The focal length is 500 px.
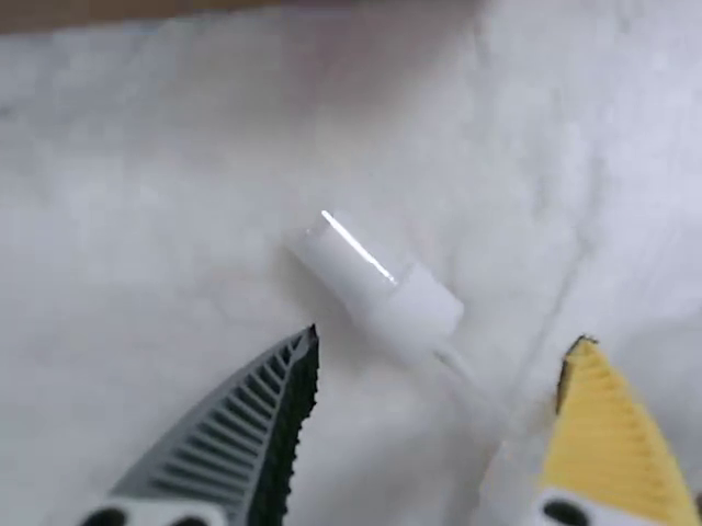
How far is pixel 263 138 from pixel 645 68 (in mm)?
105

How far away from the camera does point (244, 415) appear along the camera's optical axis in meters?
0.10

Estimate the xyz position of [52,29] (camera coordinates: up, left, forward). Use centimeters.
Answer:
(5.2, 6.5, 11.1)

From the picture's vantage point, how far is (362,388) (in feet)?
0.46

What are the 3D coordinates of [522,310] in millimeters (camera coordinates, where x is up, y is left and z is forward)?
(-14, -52, 143)

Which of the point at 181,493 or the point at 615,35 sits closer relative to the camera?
the point at 181,493

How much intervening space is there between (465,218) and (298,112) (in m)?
0.05

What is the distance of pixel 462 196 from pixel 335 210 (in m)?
0.04

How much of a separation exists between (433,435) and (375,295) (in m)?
0.05

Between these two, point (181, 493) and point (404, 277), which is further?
point (404, 277)

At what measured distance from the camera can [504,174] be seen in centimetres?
13.5

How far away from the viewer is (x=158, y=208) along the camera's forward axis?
0.404 ft

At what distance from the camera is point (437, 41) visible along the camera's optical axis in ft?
0.41

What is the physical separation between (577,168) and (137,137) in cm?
11.5

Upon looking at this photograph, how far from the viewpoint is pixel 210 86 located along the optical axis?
0.393ft

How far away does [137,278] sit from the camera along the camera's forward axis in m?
0.12

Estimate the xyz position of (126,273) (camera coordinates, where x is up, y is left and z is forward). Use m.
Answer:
(-0.003, 0.054, 0.125)

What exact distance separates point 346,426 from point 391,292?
43 mm

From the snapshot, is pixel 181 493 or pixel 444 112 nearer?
pixel 181 493

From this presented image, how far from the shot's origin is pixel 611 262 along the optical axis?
14.5 centimetres

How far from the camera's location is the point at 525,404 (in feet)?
0.49
